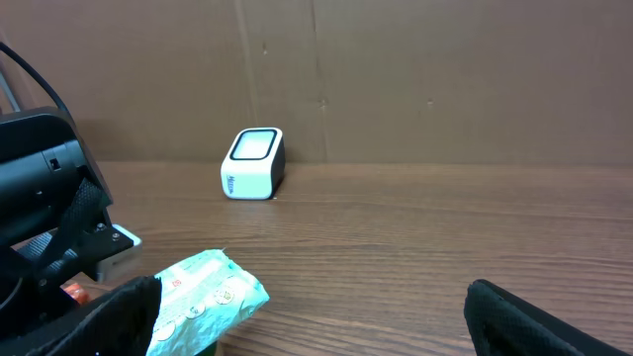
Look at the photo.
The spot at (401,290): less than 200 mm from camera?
No.
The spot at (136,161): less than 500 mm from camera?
No.
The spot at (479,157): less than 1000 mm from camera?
Yes.
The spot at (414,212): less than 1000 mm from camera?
Yes.
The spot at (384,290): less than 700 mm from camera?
Yes.
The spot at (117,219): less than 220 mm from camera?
No.
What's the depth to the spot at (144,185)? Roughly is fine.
643 mm.
